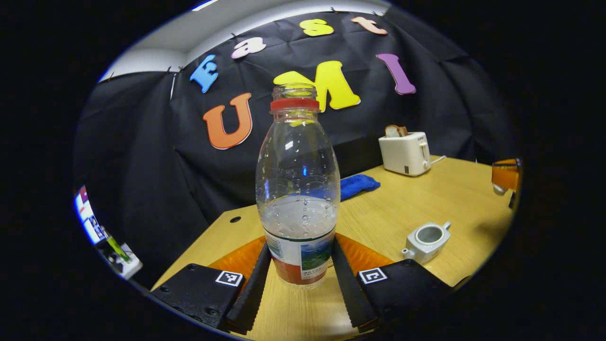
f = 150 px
Input: From the camera, how far is point (x=371, y=126) in inches? Leave out the unit.
Output: 23.2
Input: Who's closer to the camera, point (x=255, y=259) or point (x=243, y=279)?
Output: point (x=243, y=279)
Input: How far from the camera would you say point (x=367, y=273) is in inches? Leave out the unit.
Output: 2.4
Input: Give me the range from the camera to point (x=429, y=158). Give it in inches. Leave out the unit.
Output: 15.3
Input: Depth reading at point (x=365, y=90) in inches? Leave out the unit.
Output: 21.5
Input: Depth of point (x=277, y=214) from the viewer in inches? Leave out the unit.
Output: 3.4
Input: Measure how far point (x=277, y=214) and point (x=371, y=126) are from each other. Give it in inches. Leave out the unit.
Output: 25.7
